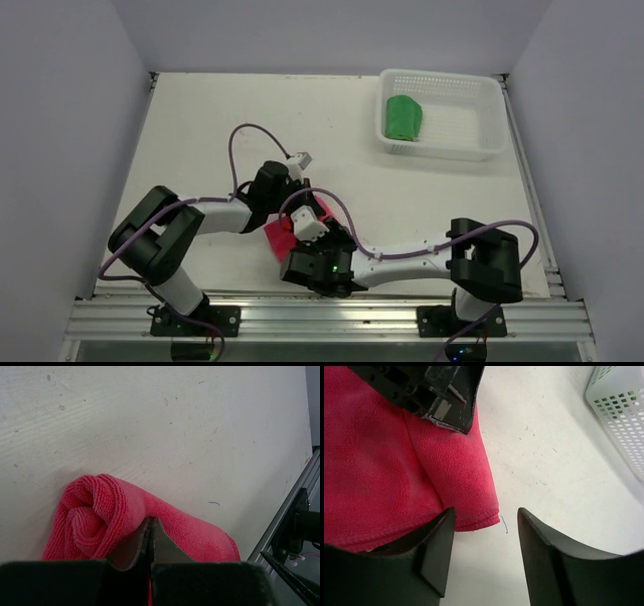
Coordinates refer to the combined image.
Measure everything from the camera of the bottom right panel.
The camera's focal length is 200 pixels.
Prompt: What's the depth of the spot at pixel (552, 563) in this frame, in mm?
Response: The camera is separated from the spot at pixel (552, 563) by 73 mm.

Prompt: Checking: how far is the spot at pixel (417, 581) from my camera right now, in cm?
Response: In this image, the depth of the spot at pixel (417, 581) is roughly 7.2 cm.

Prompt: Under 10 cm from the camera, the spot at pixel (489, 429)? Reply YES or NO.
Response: NO

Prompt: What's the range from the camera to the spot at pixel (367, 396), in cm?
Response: The depth of the spot at pixel (367, 396) is 15.2 cm.

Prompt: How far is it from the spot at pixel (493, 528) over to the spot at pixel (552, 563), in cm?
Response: The straight-line distance between the spot at pixel (493, 528) and the spot at pixel (552, 563) is 16.4 cm.

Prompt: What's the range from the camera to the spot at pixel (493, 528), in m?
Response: The spot at pixel (493, 528) has a depth from the camera of 0.235 m.

